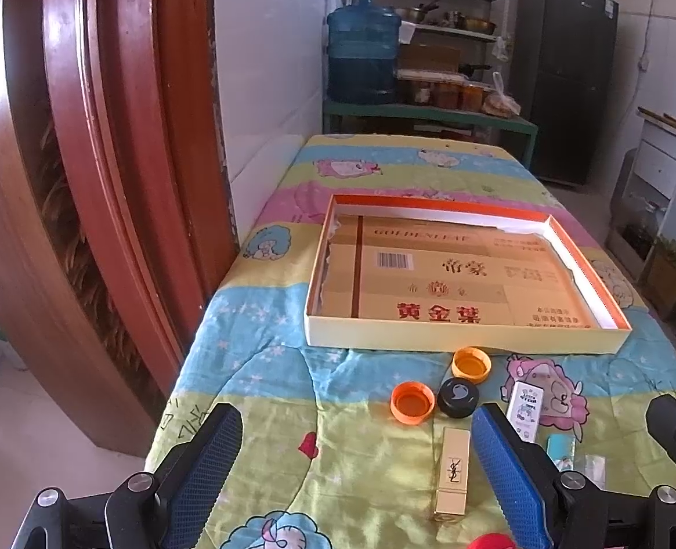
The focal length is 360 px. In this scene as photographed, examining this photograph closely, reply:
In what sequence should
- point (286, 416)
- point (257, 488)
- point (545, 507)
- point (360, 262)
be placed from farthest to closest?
point (360, 262) > point (286, 416) > point (257, 488) > point (545, 507)

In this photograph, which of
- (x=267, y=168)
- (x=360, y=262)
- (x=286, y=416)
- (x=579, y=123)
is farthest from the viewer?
(x=579, y=123)

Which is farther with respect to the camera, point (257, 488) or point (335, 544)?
point (257, 488)

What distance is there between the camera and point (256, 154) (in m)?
0.459

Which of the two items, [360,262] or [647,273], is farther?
[647,273]

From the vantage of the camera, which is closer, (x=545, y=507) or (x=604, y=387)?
(x=545, y=507)

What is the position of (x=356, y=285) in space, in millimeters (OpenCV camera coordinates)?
(18, 11, 342)

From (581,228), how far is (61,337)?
833 mm

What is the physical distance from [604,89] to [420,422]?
2.594 m

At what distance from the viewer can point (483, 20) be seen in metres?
1.701

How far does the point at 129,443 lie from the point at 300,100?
853 millimetres

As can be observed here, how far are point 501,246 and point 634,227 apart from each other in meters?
1.518

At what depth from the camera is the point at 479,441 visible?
0.325 feet

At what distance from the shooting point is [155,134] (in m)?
0.252

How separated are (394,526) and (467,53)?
2.670 meters

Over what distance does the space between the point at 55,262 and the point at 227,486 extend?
0.356m

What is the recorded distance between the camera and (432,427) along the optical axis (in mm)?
224

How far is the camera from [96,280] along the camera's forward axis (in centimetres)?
37.5

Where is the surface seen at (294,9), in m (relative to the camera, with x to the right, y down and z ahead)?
(-0.098, -0.551, 0.589)

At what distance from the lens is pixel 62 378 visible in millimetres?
500

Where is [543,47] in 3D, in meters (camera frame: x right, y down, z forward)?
(1.195, -1.426, 1.585)

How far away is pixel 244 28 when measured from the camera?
346mm

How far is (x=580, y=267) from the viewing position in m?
0.347
